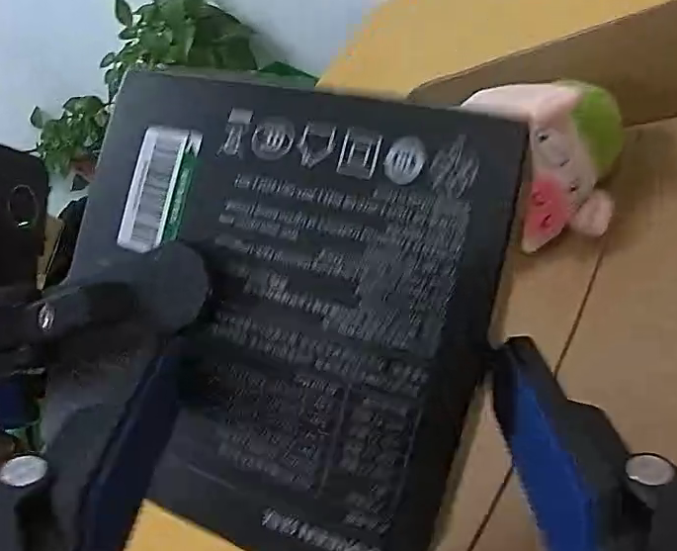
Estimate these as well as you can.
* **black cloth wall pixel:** can't see any black cloth wall
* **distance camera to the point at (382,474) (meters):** 0.12
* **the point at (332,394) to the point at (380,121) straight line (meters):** 0.06
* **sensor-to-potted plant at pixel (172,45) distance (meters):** 1.20
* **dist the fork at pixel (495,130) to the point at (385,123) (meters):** not in view
